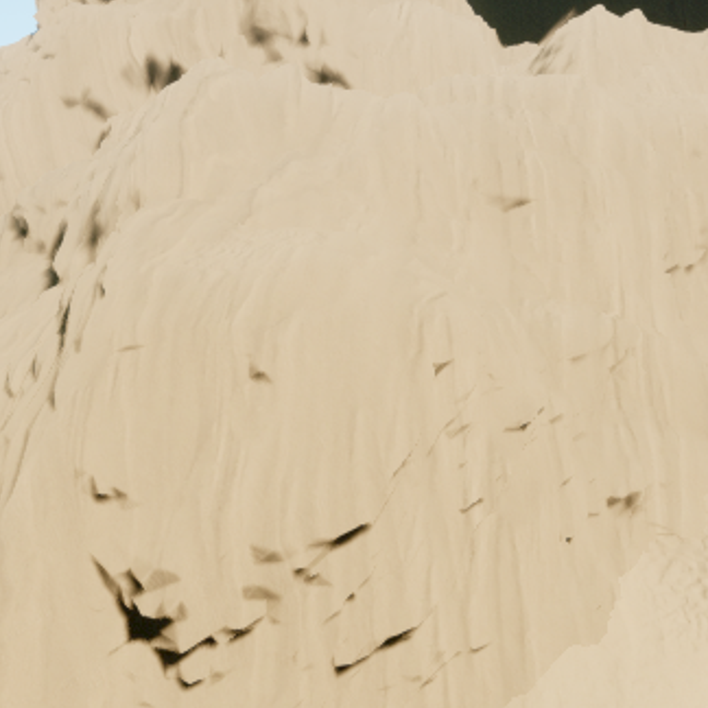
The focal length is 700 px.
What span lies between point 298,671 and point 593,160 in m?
22.5

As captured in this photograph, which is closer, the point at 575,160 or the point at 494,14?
the point at 575,160

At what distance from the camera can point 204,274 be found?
15916 mm

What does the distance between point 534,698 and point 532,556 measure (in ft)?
11.3

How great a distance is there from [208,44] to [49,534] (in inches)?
1332

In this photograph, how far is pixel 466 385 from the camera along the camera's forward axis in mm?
16814

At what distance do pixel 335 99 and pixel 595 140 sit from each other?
10370 millimetres

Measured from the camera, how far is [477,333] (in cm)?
1741

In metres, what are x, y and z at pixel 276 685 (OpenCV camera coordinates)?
(-1.58, 6.50, 13.64)

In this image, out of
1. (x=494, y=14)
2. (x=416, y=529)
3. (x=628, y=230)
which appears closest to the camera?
(x=416, y=529)

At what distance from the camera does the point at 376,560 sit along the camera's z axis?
14.4 meters

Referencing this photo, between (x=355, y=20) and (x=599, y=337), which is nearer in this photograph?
(x=599, y=337)

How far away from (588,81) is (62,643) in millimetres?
36860

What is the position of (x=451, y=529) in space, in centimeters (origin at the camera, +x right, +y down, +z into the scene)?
(212, 400, 1630)

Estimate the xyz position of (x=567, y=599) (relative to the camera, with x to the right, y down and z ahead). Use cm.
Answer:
(524, 618, 1835)

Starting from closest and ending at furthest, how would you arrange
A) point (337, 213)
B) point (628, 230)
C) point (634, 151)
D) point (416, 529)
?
point (416, 529), point (337, 213), point (628, 230), point (634, 151)

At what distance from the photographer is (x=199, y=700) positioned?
536 inches

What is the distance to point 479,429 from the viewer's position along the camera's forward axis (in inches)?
709

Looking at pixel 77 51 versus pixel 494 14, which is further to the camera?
pixel 494 14

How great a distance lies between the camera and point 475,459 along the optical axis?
691 inches

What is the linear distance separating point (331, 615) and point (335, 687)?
1.71m

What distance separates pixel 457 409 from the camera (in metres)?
16.9

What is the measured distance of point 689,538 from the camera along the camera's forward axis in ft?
72.5
